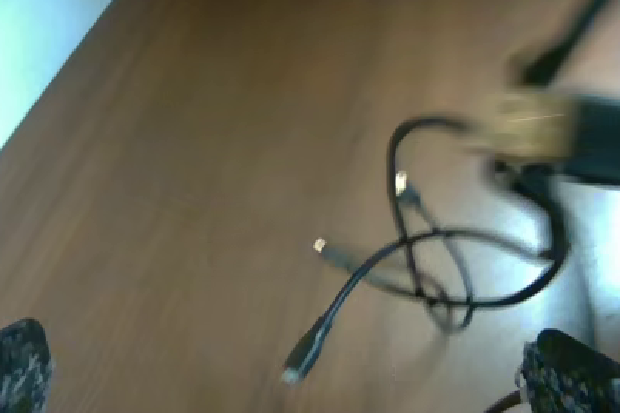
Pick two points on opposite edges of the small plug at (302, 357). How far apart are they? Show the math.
True size ≈ 5.6 cm
Endpoints: (286, 383), (324, 325)
Size in the image = √((324 − 286)² + (383 − 325)²) = 69 px
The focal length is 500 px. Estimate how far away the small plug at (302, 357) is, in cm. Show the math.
Depth = focal length × true size / size in the image = 500 × 5.6 / 69 = 40.6 cm
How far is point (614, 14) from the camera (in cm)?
65.9
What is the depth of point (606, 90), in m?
0.58
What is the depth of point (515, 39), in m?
0.64
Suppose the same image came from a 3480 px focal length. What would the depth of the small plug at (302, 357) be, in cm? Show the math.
Depth = focal length × true size / size in the image = 3480 × 5.6 / 69 = 282.4 cm
